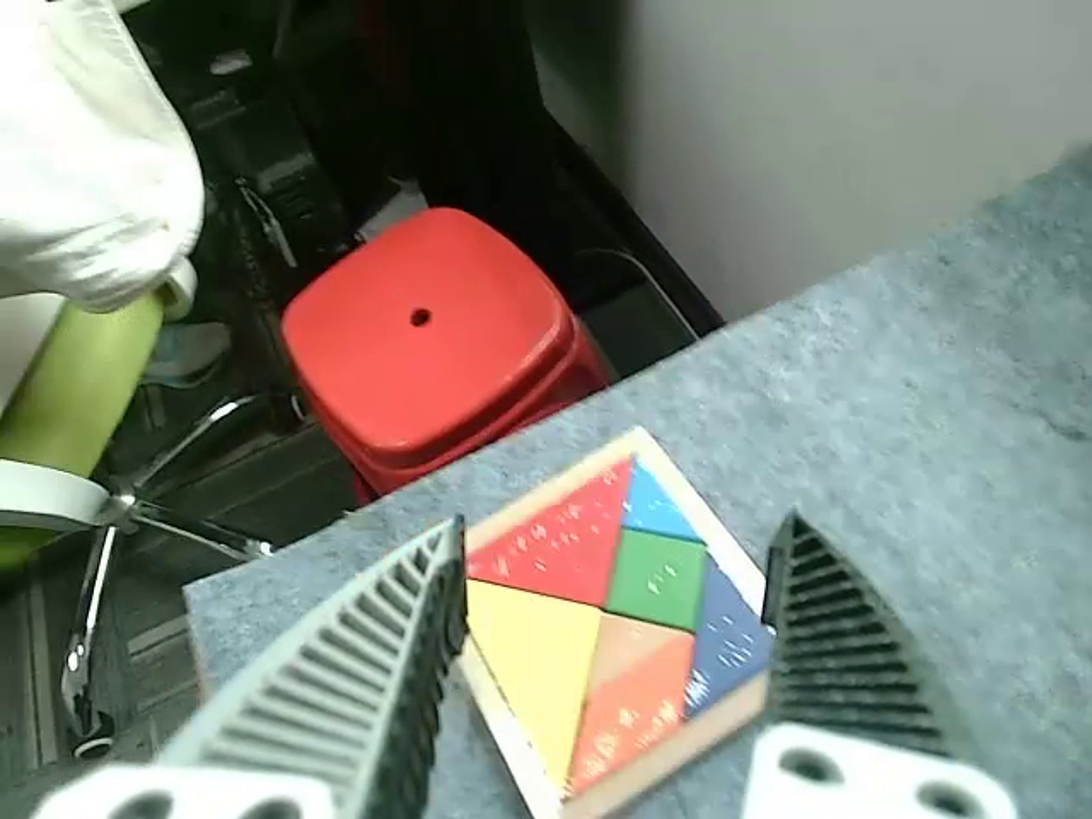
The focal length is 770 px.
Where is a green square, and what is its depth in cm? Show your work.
Pixel: (657, 575)
Endpoints: (613, 570), (700, 587)
Apparent span = √((700 − 613)² + (587 − 570)²) = 89 px
Physical span ≈ 3.0 cm
Distance = focal length × physical span / apparent span = 770 × 3.0 / 89 = 26.0 cm
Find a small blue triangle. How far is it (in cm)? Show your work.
Pixel: (654, 512)
Endpoints: (630, 528), (670, 498)
Apparent span = √((670 − 630)² + (528 − 498)²) = 50 px
Physical span ≈ 1.8 cm
Distance = focal length × physical span / apparent span = 770 × 1.8 / 50 = 27.7 cm
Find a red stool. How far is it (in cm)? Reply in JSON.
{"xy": [434, 342], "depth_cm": 57.2}
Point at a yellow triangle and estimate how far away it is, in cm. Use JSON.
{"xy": [536, 638], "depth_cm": 26.4}
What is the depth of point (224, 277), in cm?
132.3
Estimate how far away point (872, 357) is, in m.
0.300
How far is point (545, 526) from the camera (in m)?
0.278
